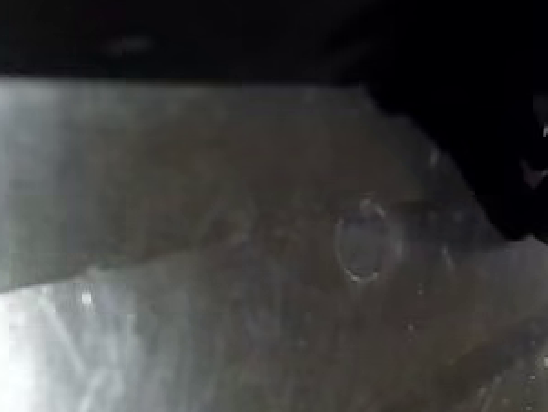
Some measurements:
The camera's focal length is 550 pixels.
Input: Report the depth value at point [359, 117]. I need it in millimetres. Leave out the unit.
Output: 89
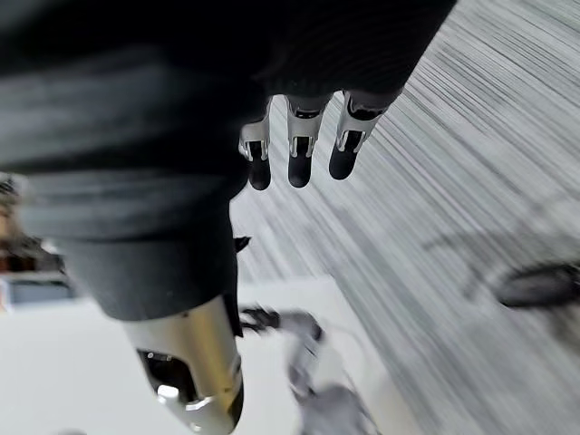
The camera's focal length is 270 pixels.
Input: Report the depth value at point [524, 238]. I need it in millimetres. Leave out the unit.
Output: 515
